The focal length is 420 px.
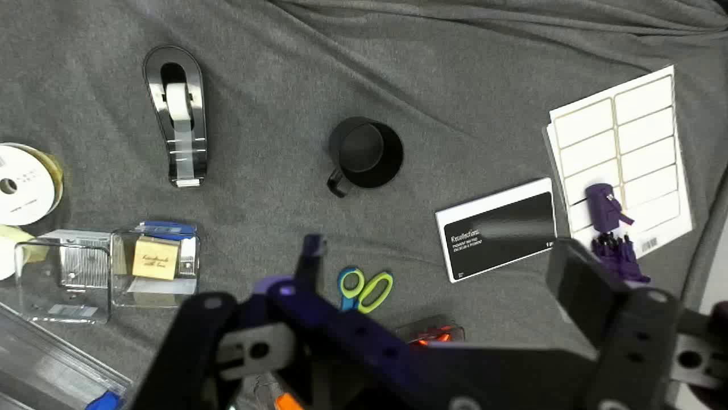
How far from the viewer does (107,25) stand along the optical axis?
1.618ft

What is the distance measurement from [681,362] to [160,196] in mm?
577

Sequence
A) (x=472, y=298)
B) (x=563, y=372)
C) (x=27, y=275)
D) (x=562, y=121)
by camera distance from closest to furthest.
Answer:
(x=563, y=372) → (x=27, y=275) → (x=562, y=121) → (x=472, y=298)

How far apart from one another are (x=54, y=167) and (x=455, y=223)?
21.82 inches

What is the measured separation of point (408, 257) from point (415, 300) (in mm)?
81

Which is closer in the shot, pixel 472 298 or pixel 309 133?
pixel 309 133

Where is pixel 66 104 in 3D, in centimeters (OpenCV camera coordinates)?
(-36.2, -12.4, 50.8)

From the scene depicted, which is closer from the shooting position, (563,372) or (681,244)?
(563,372)

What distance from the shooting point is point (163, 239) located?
556mm

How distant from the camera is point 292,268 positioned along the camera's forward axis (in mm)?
631

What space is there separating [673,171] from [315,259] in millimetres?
810

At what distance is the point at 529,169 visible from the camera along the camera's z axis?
0.67 metres

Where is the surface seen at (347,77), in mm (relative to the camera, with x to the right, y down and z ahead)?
(-23, -176, 567)

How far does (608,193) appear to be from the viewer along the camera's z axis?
695 millimetres

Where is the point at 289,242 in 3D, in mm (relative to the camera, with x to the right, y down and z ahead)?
(-110, 53, 618)

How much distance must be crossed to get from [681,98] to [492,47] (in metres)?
0.35

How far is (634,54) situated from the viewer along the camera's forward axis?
0.64 meters

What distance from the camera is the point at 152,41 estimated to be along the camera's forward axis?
19.97 inches

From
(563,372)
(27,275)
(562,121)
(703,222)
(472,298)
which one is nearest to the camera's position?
(563,372)

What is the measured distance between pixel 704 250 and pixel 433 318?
54.0 centimetres

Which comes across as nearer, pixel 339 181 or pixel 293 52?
pixel 293 52

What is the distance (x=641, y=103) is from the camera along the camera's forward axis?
67.2 centimetres

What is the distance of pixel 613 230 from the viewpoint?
28.90 inches
